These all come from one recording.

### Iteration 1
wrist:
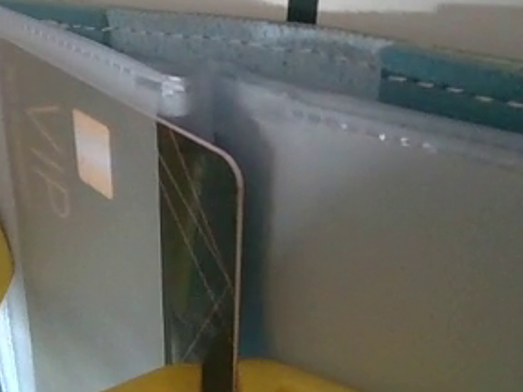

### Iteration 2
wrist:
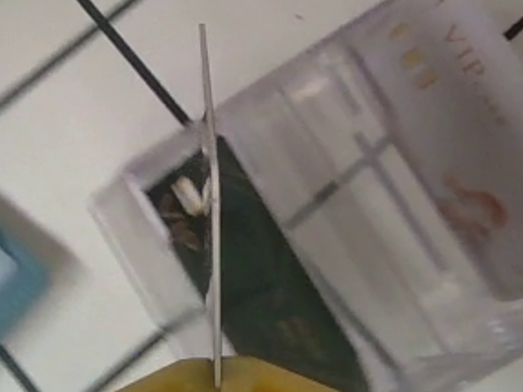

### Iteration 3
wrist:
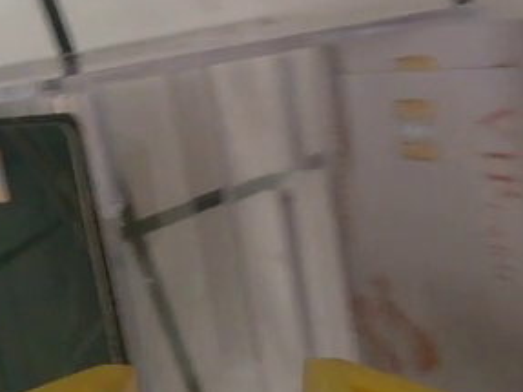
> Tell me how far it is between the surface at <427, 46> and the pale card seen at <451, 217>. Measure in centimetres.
Around 3.1 cm, point to point.
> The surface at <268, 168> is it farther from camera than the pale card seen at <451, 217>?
Yes.
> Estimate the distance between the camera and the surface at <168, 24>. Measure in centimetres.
Approximately 17.2 cm.
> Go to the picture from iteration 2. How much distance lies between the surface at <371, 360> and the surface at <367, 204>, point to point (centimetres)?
Looks like 5.4 cm.
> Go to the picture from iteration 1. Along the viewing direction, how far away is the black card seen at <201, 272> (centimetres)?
Roughly 8.7 cm from the viewpoint.
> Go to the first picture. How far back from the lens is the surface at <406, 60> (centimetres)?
7.0 cm or so.
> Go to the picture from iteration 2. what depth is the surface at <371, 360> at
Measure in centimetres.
Close to 25.9 cm.
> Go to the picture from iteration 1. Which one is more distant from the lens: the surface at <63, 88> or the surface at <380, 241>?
It would be the surface at <63, 88>.
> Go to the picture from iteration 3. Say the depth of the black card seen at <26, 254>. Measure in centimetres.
Estimated at 13.4 cm.
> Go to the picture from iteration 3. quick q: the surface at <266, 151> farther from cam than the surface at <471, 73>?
Yes.
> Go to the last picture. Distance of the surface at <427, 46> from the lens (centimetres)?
Depth: 12.8 cm.
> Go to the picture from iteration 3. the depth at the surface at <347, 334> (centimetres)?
Close to 20.1 cm.
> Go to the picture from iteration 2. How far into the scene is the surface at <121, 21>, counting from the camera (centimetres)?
The camera is 25.8 cm from the surface at <121, 21>.
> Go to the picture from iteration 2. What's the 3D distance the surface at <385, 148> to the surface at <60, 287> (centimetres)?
About 12.5 cm.
